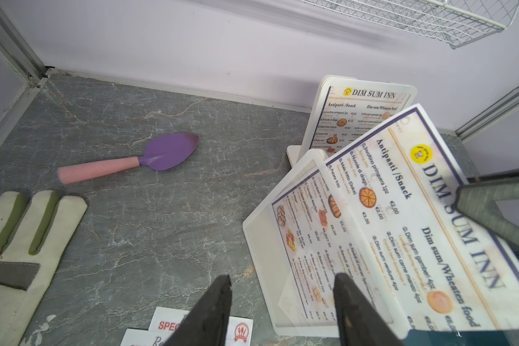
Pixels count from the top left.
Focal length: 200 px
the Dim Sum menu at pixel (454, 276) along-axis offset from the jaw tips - 30 millimetres
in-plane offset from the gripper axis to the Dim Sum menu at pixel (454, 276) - 122 millimetres to the right, 34 millimetres down
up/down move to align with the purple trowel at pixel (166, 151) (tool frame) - 52 millimetres down
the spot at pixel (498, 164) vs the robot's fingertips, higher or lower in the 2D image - higher
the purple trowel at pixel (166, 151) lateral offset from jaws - 218 millimetres to the left
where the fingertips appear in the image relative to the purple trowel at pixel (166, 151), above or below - below
